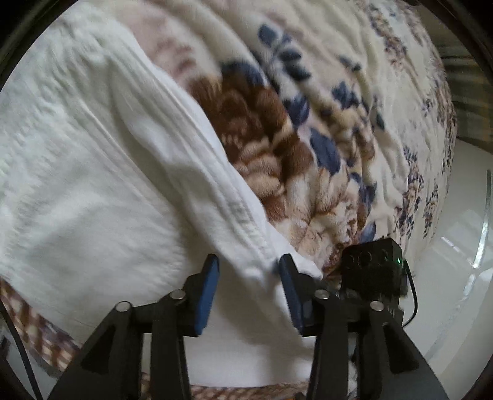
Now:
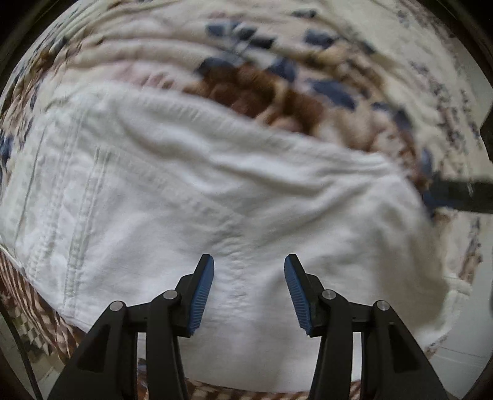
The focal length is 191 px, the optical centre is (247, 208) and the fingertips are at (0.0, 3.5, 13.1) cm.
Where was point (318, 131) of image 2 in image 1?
[293, 182]
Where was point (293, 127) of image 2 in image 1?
[274, 168]
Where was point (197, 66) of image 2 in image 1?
[225, 61]
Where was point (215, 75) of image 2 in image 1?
[234, 81]
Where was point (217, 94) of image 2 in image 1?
[226, 102]
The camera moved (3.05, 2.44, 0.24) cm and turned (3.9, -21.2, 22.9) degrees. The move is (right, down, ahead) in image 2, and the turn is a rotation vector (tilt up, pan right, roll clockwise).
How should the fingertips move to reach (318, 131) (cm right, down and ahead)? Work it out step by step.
Same point in image 1: (293, 182)
Lens distortion: too large to triangulate
Depth by eye ≈ 14.4 cm
Right of the camera ≈ 6.0 cm
Down from the camera ≈ -6.5 cm
From the fingertips = (right, down, depth) - fingertips = (6.0, -6.5, 14.4) - (0.0, 3.5, 13.1) = (6.0, -10.0, 1.3) cm
Between the fingers? no
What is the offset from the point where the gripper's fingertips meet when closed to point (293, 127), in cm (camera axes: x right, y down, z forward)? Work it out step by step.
Same point in image 1: (274, 168)
Lens distortion: too large to triangulate
Depth by eye ≈ 14.3 cm
Right of the camera ≈ 3.7 cm
Down from the camera ≈ -6.7 cm
From the fingertips = (right, down, depth) - fingertips = (3.7, -6.7, 14.3) - (0.0, 3.5, 13.1) = (3.7, -10.2, 1.2) cm
Between the fingers? no
